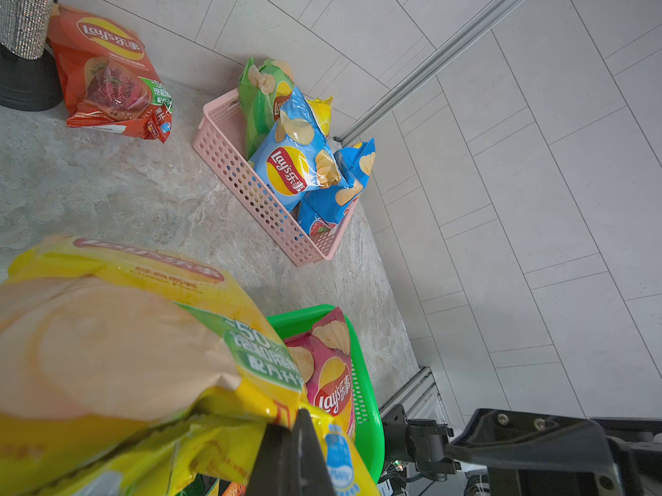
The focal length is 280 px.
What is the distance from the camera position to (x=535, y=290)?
0.699m

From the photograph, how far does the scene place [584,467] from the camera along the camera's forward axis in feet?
0.565

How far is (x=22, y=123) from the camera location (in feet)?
1.022

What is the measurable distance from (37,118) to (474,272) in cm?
88.9

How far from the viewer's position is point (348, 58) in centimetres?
66.2

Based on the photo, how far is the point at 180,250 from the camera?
15.96 inches

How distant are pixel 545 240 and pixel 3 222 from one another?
0.927 metres

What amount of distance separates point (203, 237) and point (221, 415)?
42.0cm

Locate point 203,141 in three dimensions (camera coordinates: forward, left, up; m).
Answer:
(0.476, 0.228, 0.177)

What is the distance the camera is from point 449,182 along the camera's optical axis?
78.4 cm

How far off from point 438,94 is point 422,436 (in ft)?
2.462

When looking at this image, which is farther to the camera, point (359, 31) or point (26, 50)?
point (359, 31)

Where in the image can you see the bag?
[98, 344]

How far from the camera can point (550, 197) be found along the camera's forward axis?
67.7 centimetres

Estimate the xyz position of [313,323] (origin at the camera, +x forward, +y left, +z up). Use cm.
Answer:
(45.2, 3.1, -11.5)

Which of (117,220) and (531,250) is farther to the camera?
(531,250)

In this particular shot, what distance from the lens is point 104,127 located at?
344 mm

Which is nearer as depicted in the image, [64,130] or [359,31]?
[64,130]
